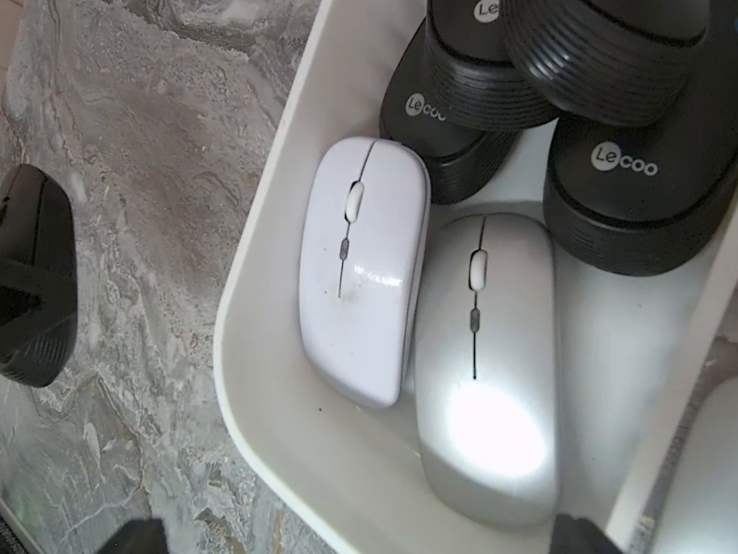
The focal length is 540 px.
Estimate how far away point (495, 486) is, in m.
0.200
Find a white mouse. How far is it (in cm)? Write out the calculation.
Position in the image: (369, 206)
Edge pixels: (342, 392), (378, 139)
Span in the image = √((378 − 342)² + (392 − 139)²) = 256 px
Actual span ≈ 10.5 cm
Depth = focal length × actual span / span in the image = 540 × 10.5 / 256 = 22.1 cm
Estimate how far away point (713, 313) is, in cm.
13.4
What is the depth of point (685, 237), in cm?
17.6
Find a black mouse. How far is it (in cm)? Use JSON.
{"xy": [605, 0], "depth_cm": 14.6}
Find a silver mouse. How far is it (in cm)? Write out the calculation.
Position in the image: (486, 397)
Edge pixels: (413, 372), (555, 369)
Span in the image = √((555 − 413)² + (372 − 369)²) = 142 px
Actual span ≈ 5.5 cm
Depth = focal length × actual span / span in the image = 540 × 5.5 / 142 = 20.9 cm
